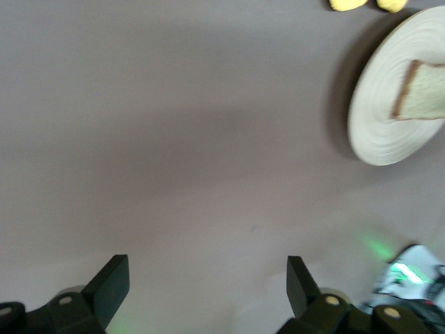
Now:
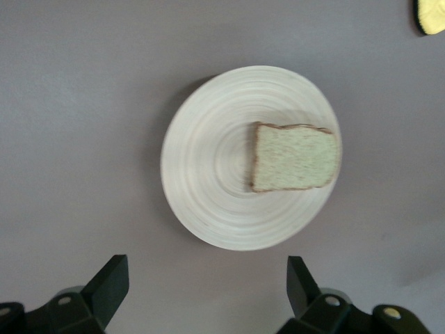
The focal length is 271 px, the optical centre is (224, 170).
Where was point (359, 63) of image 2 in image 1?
[246, 21]
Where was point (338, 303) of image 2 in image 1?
on the gripper
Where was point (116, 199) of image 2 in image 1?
out of view
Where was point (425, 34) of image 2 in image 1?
[332, 9]
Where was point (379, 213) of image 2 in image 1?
[250, 205]
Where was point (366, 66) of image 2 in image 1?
[256, 28]
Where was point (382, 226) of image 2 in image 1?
[253, 218]
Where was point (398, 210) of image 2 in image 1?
[273, 204]
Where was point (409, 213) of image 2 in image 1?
[284, 209]
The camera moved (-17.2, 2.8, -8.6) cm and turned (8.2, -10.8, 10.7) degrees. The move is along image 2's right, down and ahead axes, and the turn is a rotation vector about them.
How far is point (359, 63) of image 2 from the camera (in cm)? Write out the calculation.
Same point in image 1: (246, 21)
Lens distortion: small
Corrected for the turn = (246, 21) rotated by (-8.2, 10.8, -10.7) degrees = (272, 59)
Parallax in x = 272 - 359 = -87 px
Pixels from centre = 272 - 224 = 48 px
Depth = (focal length * move right - pixels from centre * move ahead) / parallax = (271 * (-17.2) - 48 * (-8.6)) / (-87) = (-4661.2 - (-412.8)) / (-87) = -4248.4 / (-87) = 48.8 cm
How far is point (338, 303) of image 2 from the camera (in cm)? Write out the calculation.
Same point in image 1: it moves with the camera, so can't triangulate
Depth: about 10.2 cm
